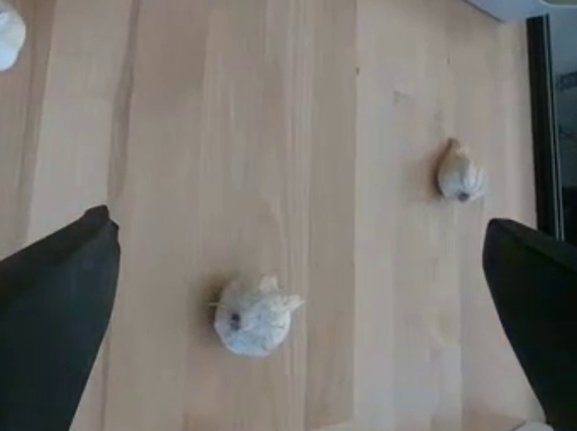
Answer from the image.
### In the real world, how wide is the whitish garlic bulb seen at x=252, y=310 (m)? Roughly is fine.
0.04 metres

